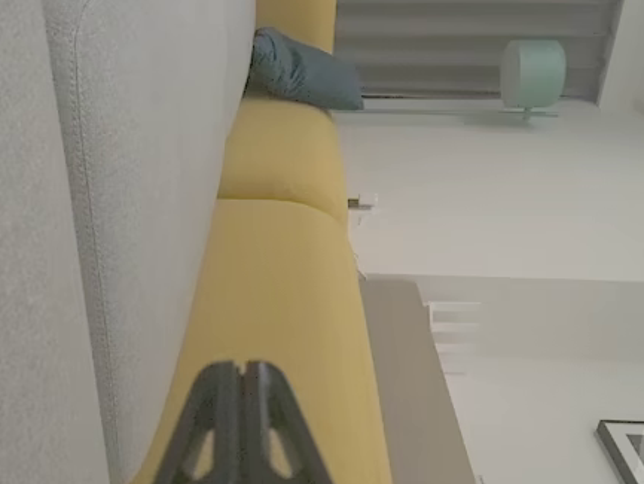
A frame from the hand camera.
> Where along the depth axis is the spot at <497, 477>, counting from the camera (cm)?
177.2 cm.
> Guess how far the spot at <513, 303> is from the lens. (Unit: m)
2.185 m.
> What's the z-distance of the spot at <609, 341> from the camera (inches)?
88.9 in.
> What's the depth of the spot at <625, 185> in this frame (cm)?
291.4 cm.
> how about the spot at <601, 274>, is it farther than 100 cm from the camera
Yep.
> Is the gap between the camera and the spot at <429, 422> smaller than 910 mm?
Nope.
